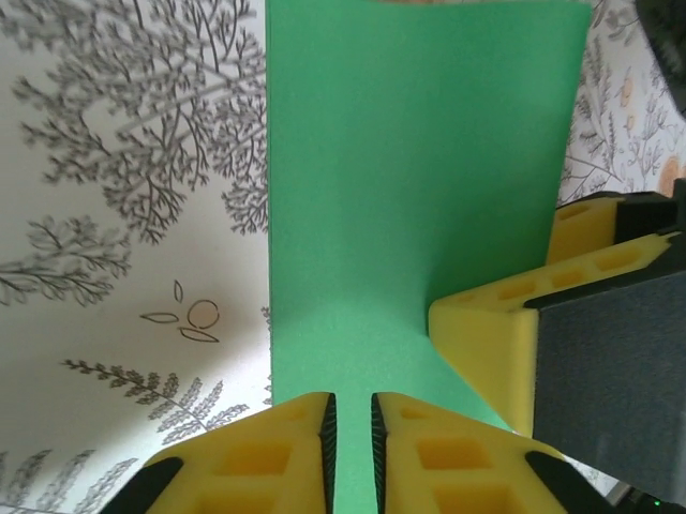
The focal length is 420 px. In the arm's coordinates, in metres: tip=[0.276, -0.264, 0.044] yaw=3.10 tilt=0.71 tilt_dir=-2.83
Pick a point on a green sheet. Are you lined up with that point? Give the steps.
Green sheet: pixel (420, 118)
Where the gripper would land if it went straight down: (287, 363)
Gap right in the image ≈ 0.042 m
Gap up in the image ≈ 0.067 m
Image right, in the arm's axes = (cos(yaw), sin(yaw)) = (cos(3.10), sin(3.10)) = (-0.999, 0.042)
Image up, in the arm's axes = (-sin(yaw), cos(yaw)) = (-0.042, -0.999)
Move = gap right × image right + gap up × image up = 0.042 × (-0.999, 0.042) + 0.067 × (-0.042, -0.999) = (-0.045, -0.065) m
New position = tip + move = (0.276, -0.264) + (-0.045, -0.065) = (0.231, -0.329) m
Distance to move = √((-0.045)² + (-0.065)²) = 0.079 m
Lined up (within 0.02 m)? 0.079 ≥ 0.02, so no
